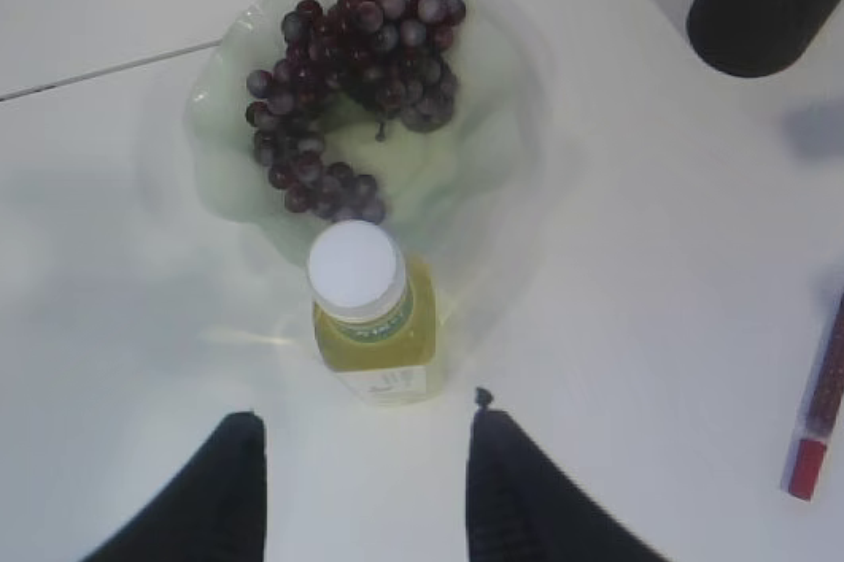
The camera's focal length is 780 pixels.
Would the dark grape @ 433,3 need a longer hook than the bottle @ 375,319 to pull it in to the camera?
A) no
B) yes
B
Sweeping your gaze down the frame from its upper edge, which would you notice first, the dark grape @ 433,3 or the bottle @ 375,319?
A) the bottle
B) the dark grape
B
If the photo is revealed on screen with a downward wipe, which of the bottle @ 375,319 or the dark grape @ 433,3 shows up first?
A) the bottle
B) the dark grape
B
